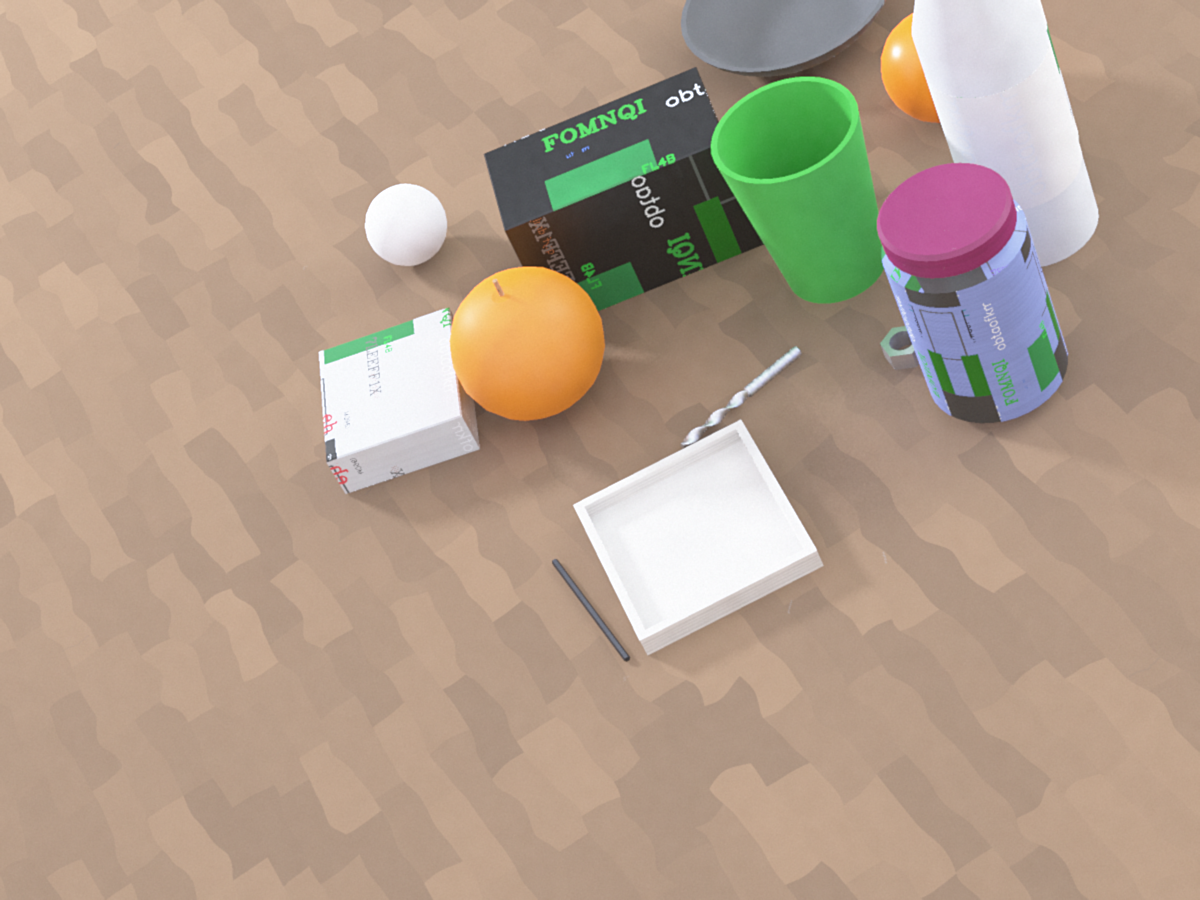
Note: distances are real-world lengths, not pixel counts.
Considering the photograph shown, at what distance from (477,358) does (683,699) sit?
0.217 metres

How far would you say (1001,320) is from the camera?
4.115 ft

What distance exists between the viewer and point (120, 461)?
1503 mm

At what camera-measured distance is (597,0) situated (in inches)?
64.33

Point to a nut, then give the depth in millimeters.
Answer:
(896, 355), 1345 millimeters

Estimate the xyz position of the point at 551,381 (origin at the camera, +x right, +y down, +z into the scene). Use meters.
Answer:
(-0.024, -0.034, 1.369)

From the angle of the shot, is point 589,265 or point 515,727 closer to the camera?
point 515,727

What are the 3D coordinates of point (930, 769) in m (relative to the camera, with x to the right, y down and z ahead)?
(0.142, 0.137, 1.189)

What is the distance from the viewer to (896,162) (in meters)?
1.452

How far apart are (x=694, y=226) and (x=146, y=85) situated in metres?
0.467

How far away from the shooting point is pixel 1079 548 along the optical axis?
1.241m

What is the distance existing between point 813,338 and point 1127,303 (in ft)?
0.517

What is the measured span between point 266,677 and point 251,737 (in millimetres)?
36

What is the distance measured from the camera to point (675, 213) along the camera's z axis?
141.8 centimetres

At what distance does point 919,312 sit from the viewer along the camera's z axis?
4.127 feet

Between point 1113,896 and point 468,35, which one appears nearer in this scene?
point 1113,896

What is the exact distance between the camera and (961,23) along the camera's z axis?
1.264m

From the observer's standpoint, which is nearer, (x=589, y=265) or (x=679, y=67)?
(x=589, y=265)
